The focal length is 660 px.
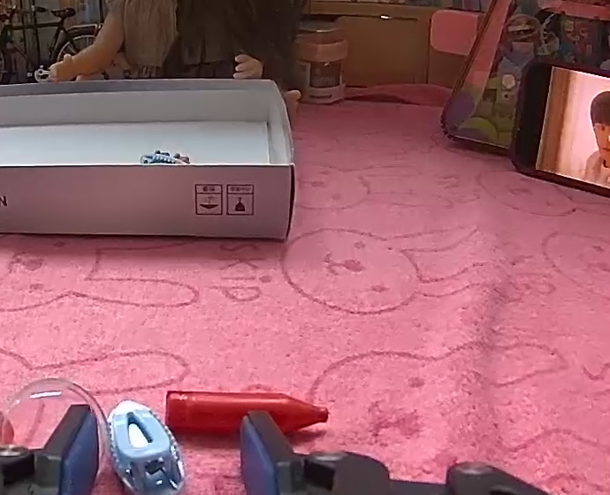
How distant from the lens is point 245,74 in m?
0.502

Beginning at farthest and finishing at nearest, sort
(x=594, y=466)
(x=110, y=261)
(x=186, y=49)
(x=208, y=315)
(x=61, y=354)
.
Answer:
(x=186, y=49), (x=110, y=261), (x=208, y=315), (x=61, y=354), (x=594, y=466)

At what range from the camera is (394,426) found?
18.9cm

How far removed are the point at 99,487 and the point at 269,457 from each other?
7.2 cm

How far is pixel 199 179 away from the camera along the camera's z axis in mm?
289

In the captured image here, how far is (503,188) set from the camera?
39.8 cm

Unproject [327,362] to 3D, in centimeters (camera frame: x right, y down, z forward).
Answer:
(0.8, 3.8, 21.9)

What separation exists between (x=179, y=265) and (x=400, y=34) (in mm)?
430

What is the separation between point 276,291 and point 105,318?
0.225ft

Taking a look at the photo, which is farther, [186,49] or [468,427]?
[186,49]

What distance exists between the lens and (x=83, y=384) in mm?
197

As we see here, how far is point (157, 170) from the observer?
0.938 feet

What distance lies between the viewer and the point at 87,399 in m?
0.189

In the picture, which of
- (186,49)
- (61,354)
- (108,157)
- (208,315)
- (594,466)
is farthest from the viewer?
(186,49)

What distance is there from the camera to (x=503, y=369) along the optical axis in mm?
219

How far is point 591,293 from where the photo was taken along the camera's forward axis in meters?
0.275

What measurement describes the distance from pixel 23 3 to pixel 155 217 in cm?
45.1

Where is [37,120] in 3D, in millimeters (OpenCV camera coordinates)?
(-209, -103, 487)

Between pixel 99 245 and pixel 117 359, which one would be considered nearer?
pixel 117 359

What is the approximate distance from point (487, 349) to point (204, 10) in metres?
0.385

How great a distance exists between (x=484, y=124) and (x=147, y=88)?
0.839 feet

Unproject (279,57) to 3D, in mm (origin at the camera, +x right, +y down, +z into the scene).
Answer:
(-18, -158, 537)
